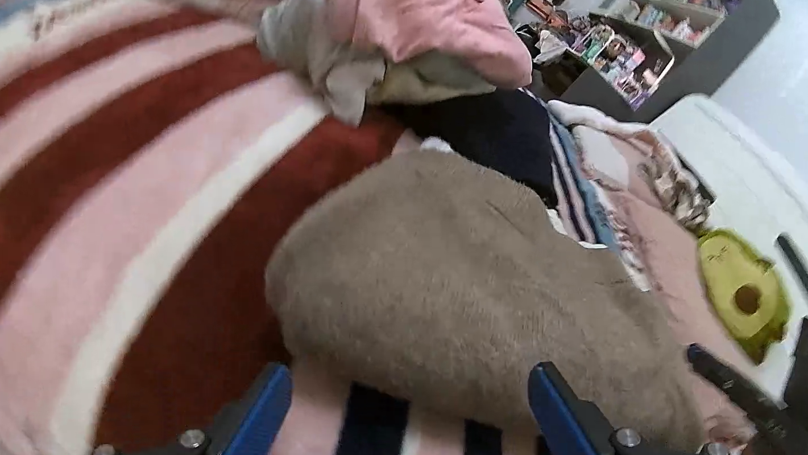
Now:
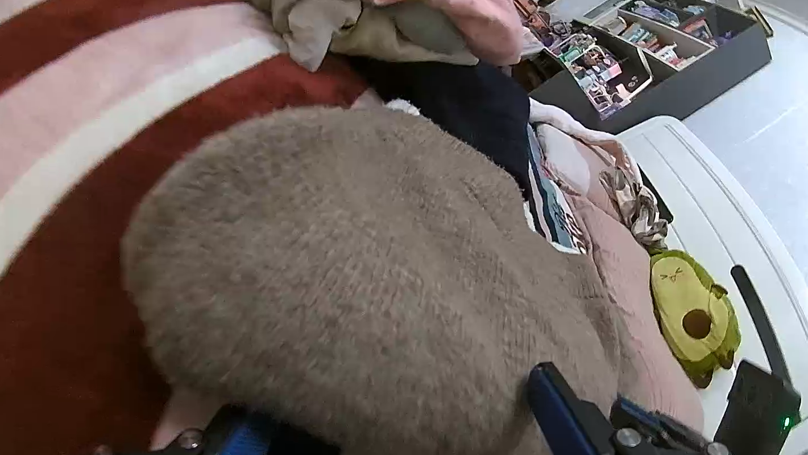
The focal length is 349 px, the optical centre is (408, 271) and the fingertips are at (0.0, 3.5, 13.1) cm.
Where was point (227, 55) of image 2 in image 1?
[285, 126]
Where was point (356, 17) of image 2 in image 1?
[382, 75]
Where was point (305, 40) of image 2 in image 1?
[344, 101]
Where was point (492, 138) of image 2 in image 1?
[518, 155]
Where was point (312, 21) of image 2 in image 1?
[347, 84]
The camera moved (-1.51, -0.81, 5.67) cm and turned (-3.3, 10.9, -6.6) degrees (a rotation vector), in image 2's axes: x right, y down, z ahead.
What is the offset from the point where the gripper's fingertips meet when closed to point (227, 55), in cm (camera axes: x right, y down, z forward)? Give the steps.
Match in image 1: (285, 126)
Lens distortion: too large to triangulate
Estimated depth ≈ 16.8 cm
Right of the camera ≈ -11.5 cm
Down from the camera ≈ -13.7 cm
From the fingertips = (right, down, depth) - fingertips = (-11.5, -13.7, 16.8) - (0.0, 3.5, 13.1) = (-11.5, -17.2, 3.7) cm
If I closed now, would that point be between the fingertips? no
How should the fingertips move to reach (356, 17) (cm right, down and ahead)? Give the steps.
Match in image 1: (382, 75)
Lens distortion: too large to triangulate
Estimated depth ≈ 22.5 cm
Right of the camera ≈ -4.2 cm
Down from the camera ≈ -20.4 cm
From the fingertips = (right, down, depth) - fingertips = (-4.2, -20.4, 22.5) - (0.0, 3.5, 13.1) = (-4.2, -23.9, 9.4) cm
If I closed now, would that point be between the fingertips? no
